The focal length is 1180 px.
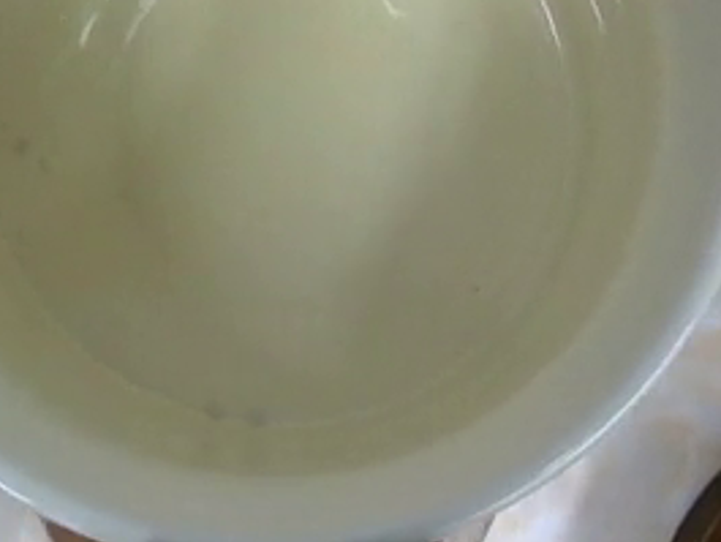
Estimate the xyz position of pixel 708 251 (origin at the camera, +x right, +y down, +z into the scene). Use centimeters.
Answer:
(3.3, -0.2, 11.6)

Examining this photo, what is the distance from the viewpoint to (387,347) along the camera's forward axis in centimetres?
13.2

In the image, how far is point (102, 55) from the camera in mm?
130

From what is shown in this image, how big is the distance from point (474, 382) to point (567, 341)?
12 mm

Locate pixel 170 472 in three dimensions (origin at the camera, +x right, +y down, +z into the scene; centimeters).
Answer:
(-1.9, 2.0, 11.4)

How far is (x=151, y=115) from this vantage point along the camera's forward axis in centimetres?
13.2

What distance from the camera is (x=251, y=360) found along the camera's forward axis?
5.15 inches

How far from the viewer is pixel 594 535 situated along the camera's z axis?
0.295 meters

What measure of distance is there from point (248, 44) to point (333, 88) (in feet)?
0.034

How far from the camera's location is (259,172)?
134 mm

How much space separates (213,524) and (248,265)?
34 mm

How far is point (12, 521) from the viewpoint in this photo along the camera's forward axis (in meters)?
0.264

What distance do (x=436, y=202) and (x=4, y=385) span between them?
5.2 cm

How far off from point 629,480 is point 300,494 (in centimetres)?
19.7

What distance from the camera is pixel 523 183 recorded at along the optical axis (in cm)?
13.3

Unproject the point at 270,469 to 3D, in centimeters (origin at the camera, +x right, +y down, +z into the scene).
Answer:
(-0.9, 2.0, 11.7)

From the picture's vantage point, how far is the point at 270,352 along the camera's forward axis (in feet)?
0.431

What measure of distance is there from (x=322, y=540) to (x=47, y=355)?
34 mm
